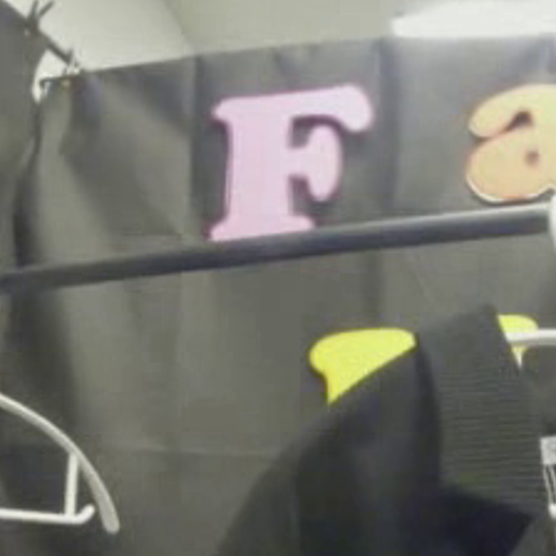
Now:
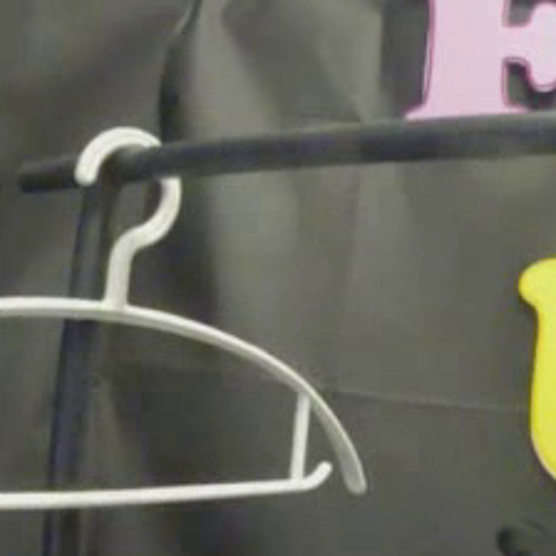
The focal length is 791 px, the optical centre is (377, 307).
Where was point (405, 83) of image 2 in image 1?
[210, 201]
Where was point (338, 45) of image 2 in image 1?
[155, 171]
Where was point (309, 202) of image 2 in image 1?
[138, 299]
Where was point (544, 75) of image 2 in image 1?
[321, 187]
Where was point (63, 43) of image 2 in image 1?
out of view
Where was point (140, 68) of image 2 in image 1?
out of view
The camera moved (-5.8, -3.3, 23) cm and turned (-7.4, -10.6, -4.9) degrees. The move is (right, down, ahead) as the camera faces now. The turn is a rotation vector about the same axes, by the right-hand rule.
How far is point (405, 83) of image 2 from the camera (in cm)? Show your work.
Same point in image 1: (210, 201)
Lens distortion: too large to triangulate
Depth ~ 111.6 cm
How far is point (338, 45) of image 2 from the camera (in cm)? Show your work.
Same point in image 1: (155, 171)
Lens distortion: too large to triangulate
Depth ~ 116.9 cm
